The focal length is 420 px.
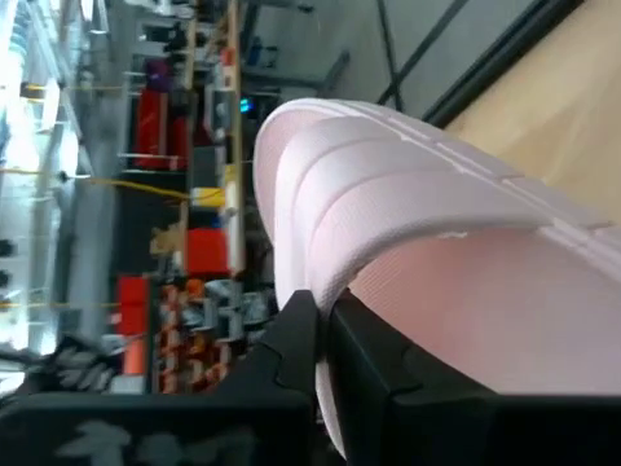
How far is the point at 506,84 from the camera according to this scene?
0.379 metres

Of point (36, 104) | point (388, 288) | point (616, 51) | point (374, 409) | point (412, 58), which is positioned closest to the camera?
point (374, 409)

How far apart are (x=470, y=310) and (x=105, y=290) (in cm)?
507.9

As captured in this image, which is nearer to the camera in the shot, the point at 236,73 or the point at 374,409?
the point at 374,409

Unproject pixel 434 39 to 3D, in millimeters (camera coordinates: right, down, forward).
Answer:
(546, -861, 1905)

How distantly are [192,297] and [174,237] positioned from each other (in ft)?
9.630

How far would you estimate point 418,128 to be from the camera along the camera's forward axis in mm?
145

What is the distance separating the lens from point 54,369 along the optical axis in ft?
1.139

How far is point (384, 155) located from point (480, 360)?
3.00 inches

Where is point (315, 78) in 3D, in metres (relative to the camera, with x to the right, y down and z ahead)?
(0.028, -1.134, 3.086)

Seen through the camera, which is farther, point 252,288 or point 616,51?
point 252,288

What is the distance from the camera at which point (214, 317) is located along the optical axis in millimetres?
2014

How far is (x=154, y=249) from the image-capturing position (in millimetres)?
4739

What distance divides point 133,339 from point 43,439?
2127 mm

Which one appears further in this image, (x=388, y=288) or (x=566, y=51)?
(x=566, y=51)

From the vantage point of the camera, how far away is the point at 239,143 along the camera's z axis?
2.347m

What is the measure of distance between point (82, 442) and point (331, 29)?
334.7cm

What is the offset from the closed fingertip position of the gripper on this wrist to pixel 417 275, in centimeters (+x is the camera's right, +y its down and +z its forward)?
(3.6, -0.4, 4.4)

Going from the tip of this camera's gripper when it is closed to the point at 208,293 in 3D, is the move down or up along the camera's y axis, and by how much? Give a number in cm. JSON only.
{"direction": "down", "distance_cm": 28.3}

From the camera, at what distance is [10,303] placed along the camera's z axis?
3.887 meters

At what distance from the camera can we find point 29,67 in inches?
169.70

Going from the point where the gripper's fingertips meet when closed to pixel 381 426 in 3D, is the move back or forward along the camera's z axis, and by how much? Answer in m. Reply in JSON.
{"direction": "back", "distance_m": 0.046}

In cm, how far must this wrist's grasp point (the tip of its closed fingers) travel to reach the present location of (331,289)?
1.5

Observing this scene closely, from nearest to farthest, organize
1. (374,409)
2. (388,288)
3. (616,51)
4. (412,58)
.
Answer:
1. (374,409)
2. (388,288)
3. (616,51)
4. (412,58)

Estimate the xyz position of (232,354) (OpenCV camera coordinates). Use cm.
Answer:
(-38.6, 59.4, 202.6)

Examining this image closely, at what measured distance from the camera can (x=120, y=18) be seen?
4.878 metres

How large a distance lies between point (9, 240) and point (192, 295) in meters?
3.145
